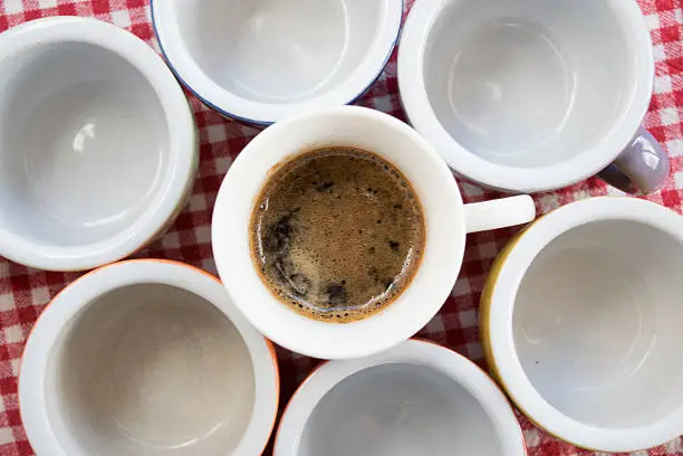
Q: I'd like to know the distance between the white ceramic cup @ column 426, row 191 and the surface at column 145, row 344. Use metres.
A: The distance is about 0.099 metres.
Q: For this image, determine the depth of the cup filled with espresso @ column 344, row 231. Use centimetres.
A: I'd say 31.2 centimetres.
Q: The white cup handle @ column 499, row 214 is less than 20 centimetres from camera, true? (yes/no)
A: no
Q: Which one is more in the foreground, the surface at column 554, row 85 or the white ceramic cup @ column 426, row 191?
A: The white ceramic cup @ column 426, row 191 is the nearer one.
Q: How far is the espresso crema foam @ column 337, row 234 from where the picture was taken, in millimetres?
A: It's about 313 millimetres away.
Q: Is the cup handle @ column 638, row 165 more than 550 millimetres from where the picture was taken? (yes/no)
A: no
